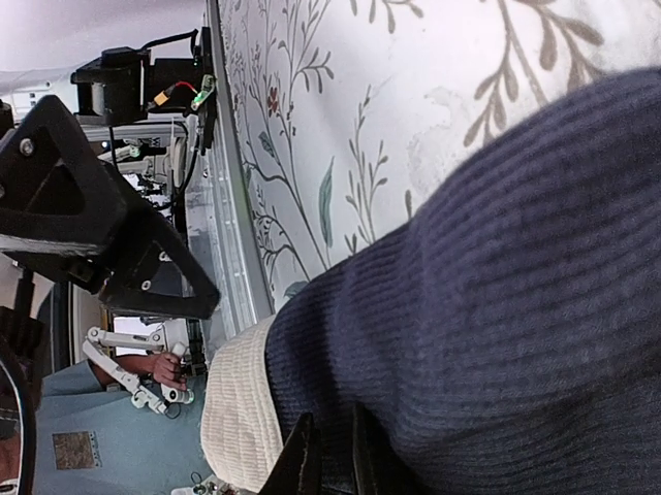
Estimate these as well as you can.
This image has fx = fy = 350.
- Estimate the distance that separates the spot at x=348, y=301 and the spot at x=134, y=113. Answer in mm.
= 378
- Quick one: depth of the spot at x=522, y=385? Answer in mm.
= 44
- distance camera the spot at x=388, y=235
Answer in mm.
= 77
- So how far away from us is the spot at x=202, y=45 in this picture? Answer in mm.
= 361
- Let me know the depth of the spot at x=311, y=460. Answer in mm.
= 68
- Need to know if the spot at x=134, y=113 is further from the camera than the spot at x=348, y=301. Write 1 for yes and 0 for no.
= 1
